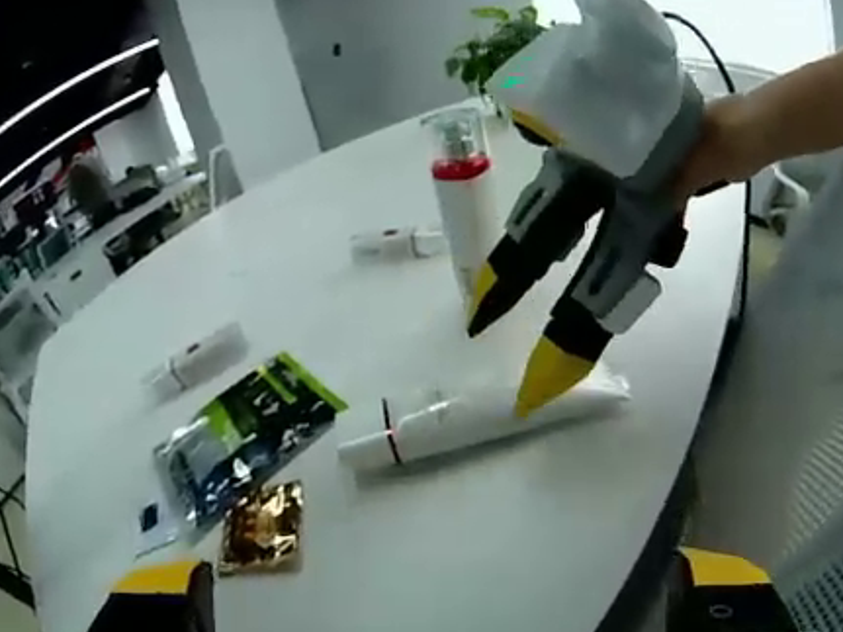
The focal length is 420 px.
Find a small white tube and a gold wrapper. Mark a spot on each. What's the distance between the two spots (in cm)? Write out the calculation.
Small white tube: at (433, 423), depth ~ 24.4 cm
Gold wrapper: at (263, 525), depth ~ 23.6 cm
Gap across the image ~ 12.9 cm
Depth gap = 24.4 - 23.6 = 0.8 cm
Total distance = sqrt(gap across the image**2 + depth gap**2) = sqrt(12.9**2 + 0.8**2) = 12.9 cm
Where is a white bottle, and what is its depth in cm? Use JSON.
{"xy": [462, 163], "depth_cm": 27.1}
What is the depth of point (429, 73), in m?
2.39
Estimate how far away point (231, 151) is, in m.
2.25
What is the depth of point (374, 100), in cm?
276.5
